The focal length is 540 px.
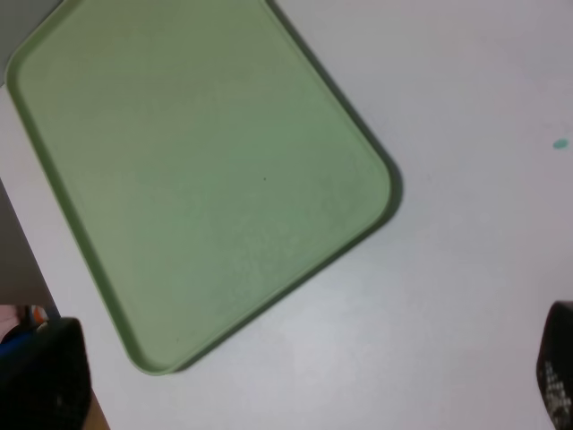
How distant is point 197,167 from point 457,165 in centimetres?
21.6

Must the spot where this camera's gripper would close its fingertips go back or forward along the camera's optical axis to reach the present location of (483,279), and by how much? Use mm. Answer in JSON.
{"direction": "forward", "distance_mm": 248}

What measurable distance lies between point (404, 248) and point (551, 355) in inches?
11.72

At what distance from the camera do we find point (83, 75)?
0.535m

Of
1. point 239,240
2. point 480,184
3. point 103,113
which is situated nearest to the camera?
point 480,184

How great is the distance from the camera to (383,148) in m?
0.412

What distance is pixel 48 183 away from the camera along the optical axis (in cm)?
52.4

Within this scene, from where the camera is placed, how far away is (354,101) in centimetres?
42.6

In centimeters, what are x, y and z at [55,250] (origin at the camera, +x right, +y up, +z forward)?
(-22.5, -2.9, 52.3)

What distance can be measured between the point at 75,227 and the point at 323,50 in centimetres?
27.7

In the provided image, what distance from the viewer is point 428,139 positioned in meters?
0.400

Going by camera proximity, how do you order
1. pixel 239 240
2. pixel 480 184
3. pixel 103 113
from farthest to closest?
pixel 103 113 > pixel 239 240 > pixel 480 184

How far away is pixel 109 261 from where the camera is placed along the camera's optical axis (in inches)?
19.43

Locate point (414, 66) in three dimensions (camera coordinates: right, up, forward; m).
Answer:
(0.093, 0.115, 0.411)

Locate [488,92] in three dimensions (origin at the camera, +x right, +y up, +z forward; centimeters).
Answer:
(13.9, 9.0, 38.8)

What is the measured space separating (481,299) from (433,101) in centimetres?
14.7

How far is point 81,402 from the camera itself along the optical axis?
3.53 inches

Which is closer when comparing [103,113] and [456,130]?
[456,130]

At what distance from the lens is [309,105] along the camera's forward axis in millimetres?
437

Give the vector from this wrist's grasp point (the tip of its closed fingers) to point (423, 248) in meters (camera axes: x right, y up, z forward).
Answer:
(0.091, 0.010, 0.266)

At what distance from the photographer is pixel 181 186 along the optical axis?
474 mm

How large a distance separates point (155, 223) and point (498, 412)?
402 millimetres

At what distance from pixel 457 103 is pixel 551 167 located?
0.257 ft

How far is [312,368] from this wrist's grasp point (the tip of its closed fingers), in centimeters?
29.7

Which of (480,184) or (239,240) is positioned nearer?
(480,184)

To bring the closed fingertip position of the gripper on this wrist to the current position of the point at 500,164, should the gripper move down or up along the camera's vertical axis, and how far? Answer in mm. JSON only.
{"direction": "up", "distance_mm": 68}
